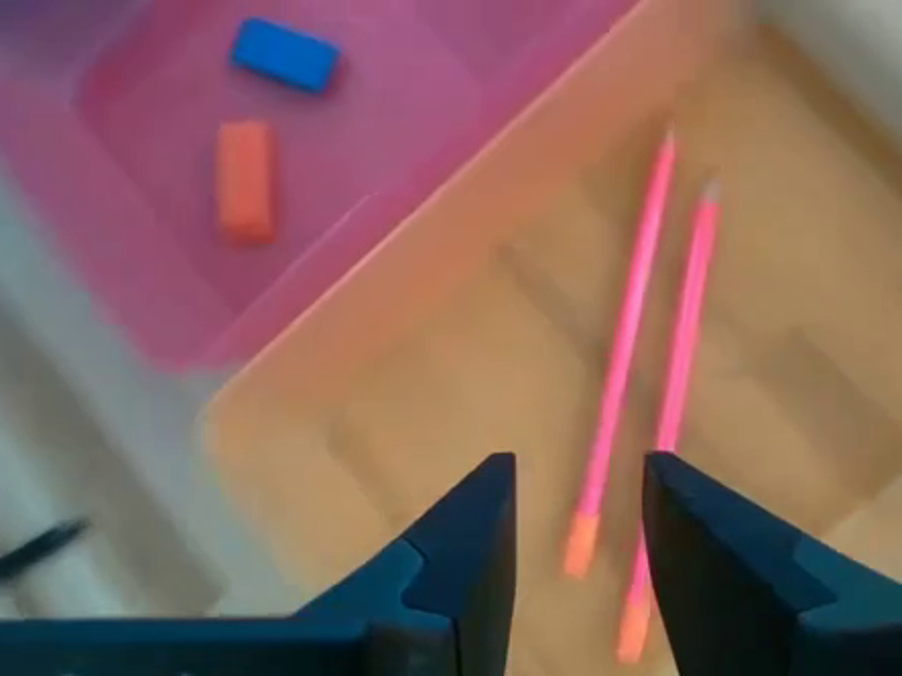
**Suppose the picture is spun 180°: on which side of the pink pencil at pixel <582, 541> does the orange-red eraser at pixel <248, 155> land, right or left?**
right

**If a scanner moves across this frame right to left, which of the pink pencil at pixel <582, 541> or the orange-red eraser at pixel <248, 155> gets scanned earlier?**
the pink pencil

**If rows were numbered upward starting from the bottom edge, which of the pink pencil at pixel <582, 541> or the orange-red eraser at pixel <248, 155> would be in a lower-numbered row?**
the pink pencil

**If the picture were mirrored top-to-bottom, would the pink pencil at pixel <582, 541> then sit nearer the top edge than the orange-red eraser at pixel <248, 155>?**
yes

